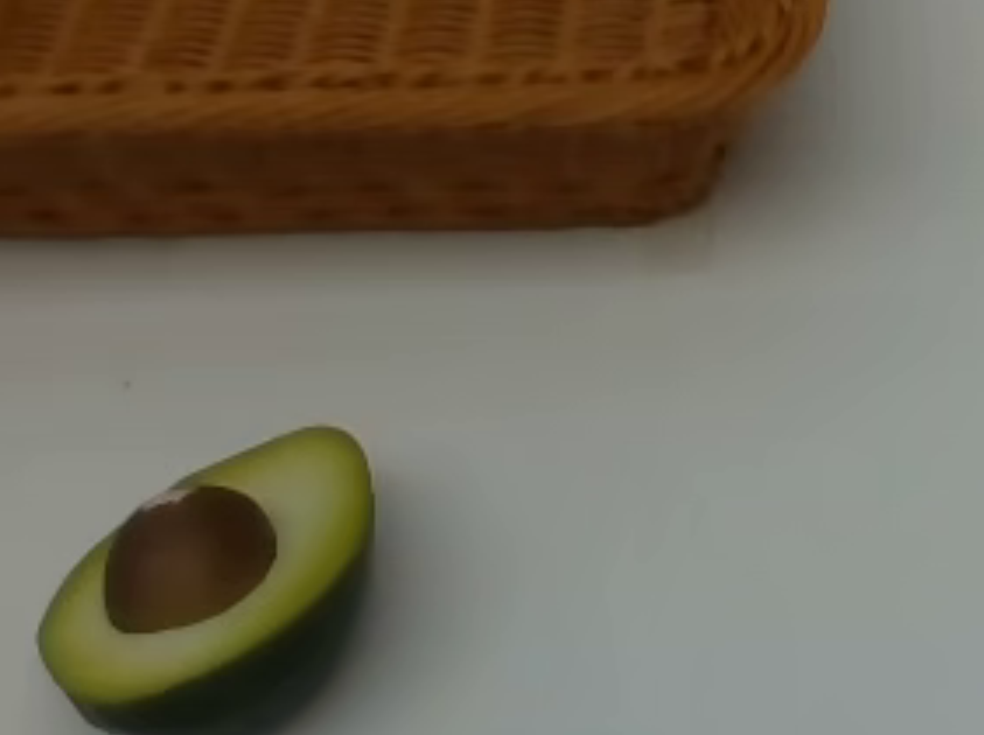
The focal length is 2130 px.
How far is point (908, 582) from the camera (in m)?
0.477
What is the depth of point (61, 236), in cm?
56.1
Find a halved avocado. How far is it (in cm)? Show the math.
Location: (201, 621)
Opposite edges: (74, 703), (371, 505)
Span in pixels = √((371 - 74)² + (703 - 505)²) = 357 px
True span ≈ 7.2 cm
Depth = focal length × true span / span in pixels = 2130 × 7.2 / 357 = 43.0 cm
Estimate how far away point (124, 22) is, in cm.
63.0
